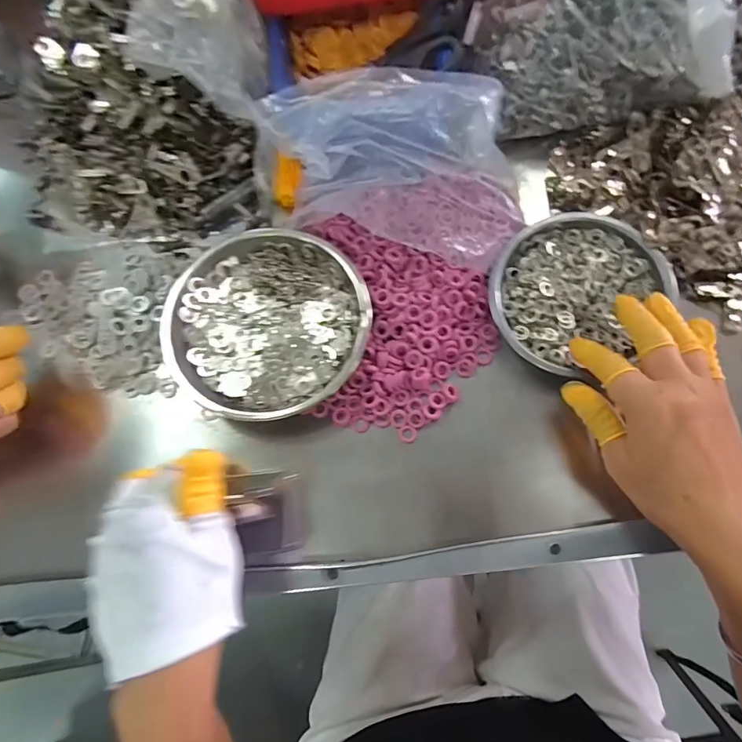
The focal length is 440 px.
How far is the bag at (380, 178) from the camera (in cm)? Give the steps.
Endpoints: (262, 105), (500, 105)
Actual size ≈ 16.9 cm
Size in pixels = 500 − 262 = 238 px
Distance from the camera = focal length × actual size ÷ size in pixels = 440 × 16.9 ÷ 238 = 31.2 cm
